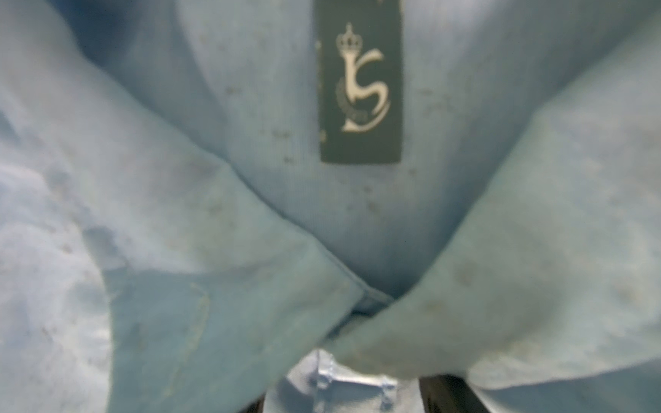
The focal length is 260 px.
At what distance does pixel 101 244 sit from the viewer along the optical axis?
7.9 cm

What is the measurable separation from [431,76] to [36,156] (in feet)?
0.355

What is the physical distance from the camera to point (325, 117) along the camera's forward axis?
6.9 cm

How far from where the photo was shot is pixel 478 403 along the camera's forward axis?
0.064m

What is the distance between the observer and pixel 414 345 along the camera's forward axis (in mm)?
69

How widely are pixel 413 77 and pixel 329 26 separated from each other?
24 millimetres

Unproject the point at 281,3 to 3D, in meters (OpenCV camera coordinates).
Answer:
(-0.012, -0.047, 0.063)

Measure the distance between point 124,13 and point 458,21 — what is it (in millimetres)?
84

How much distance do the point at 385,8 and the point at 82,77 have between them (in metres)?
0.075

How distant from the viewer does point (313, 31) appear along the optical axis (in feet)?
0.210

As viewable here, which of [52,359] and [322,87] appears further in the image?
[52,359]

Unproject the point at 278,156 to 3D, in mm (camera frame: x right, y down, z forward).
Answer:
(-15, -14, 75)

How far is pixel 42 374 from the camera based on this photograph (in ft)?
0.326

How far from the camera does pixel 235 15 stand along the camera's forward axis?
0.065 meters

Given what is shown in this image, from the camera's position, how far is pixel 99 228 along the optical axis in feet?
0.255

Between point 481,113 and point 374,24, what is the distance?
1.35 inches

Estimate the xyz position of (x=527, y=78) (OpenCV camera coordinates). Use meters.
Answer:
(0.048, -0.029, 0.061)

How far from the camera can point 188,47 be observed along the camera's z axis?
68 millimetres

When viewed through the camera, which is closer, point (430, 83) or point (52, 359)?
point (430, 83)

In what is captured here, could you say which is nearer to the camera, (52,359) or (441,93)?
(441,93)
